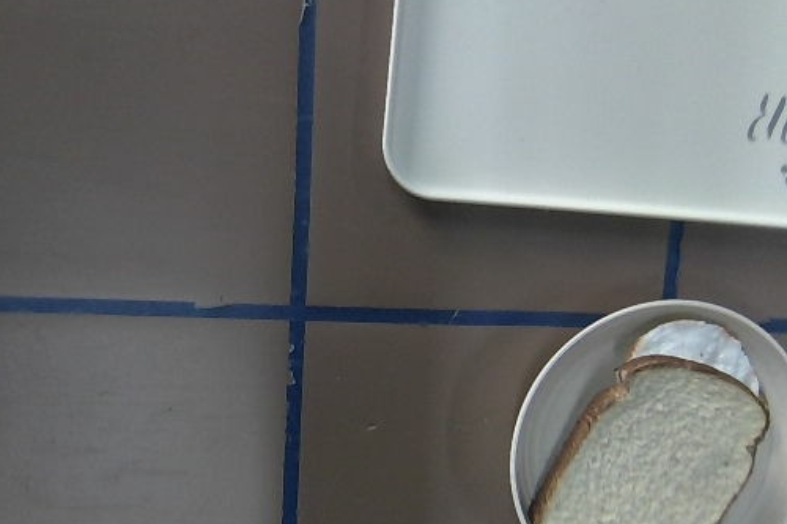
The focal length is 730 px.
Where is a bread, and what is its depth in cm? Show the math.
Pixel: (653, 461)
Edges: (578, 421), (728, 504)
Size in the image = √((728 - 578)² + (504 - 421)²) = 171 px
Real size ≈ 10.9 cm
Distance from the camera = focal length × real size / size in the image = 730 × 10.9 / 171 = 46.5 cm
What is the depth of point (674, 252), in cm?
47.0
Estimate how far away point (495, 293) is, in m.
0.465
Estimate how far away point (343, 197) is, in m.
0.449
